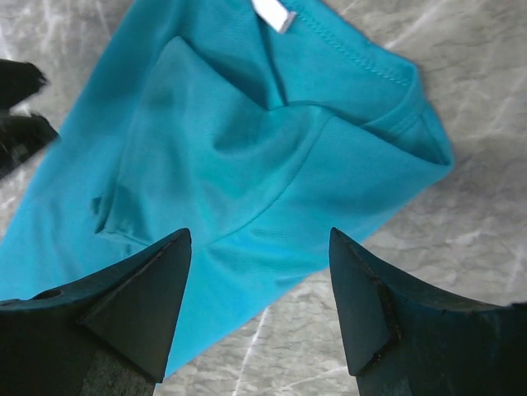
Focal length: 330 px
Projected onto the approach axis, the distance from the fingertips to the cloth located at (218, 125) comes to 6.5 cm.
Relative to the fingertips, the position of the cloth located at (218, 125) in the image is higher.
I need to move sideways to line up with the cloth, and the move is 2.4 cm left.
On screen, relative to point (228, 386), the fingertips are higher.
